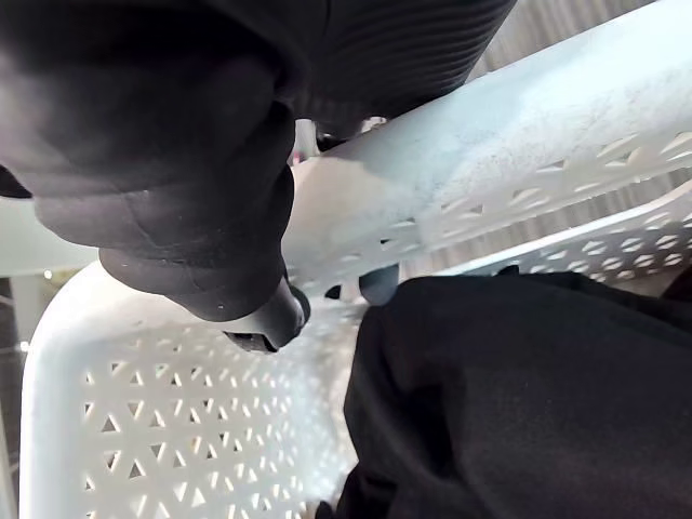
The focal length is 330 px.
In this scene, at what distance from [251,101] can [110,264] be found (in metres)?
0.04

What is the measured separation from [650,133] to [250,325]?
115 mm

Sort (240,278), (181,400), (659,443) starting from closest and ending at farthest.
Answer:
1. (240,278)
2. (659,443)
3. (181,400)

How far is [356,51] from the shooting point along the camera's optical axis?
62mm

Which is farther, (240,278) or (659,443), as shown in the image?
(659,443)

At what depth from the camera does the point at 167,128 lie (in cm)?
4.0

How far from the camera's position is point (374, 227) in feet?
0.31

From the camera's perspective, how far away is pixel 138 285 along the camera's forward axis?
0.209ft

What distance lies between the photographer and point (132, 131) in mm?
38

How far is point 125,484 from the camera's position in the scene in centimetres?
11.8

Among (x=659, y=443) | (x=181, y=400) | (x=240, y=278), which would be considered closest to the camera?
(x=240, y=278)

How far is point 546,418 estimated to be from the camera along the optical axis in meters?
0.11

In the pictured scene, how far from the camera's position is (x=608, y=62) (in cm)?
7.5

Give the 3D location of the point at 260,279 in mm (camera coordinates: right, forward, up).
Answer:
(-17, 71, -2)

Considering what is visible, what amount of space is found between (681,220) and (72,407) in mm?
273

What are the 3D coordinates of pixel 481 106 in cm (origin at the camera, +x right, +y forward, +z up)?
(3.6, 8.2, 4.1)

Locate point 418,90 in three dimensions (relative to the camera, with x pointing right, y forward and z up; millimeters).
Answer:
(20, 80, 45)

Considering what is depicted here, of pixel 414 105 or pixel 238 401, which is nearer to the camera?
pixel 414 105

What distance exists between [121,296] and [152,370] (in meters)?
0.04

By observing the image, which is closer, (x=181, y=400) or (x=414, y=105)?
(x=414, y=105)

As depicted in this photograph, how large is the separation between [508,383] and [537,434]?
18 millimetres

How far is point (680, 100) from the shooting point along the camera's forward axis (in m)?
0.08

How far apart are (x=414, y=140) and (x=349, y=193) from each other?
22 millimetres
